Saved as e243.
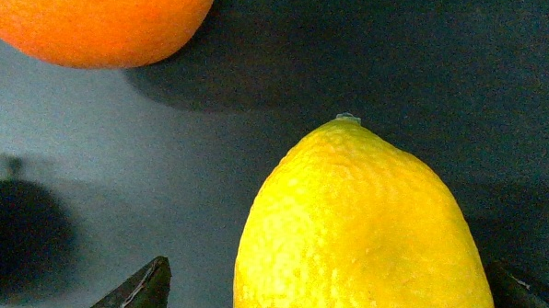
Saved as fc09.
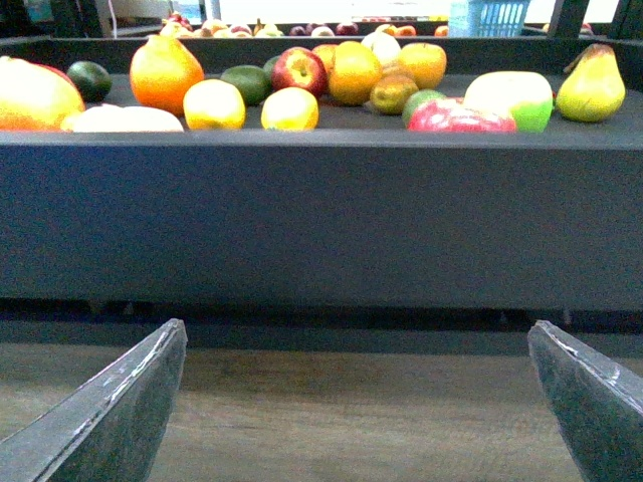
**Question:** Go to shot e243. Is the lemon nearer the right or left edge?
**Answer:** Right

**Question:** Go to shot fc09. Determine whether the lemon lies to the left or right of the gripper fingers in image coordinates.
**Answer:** Left

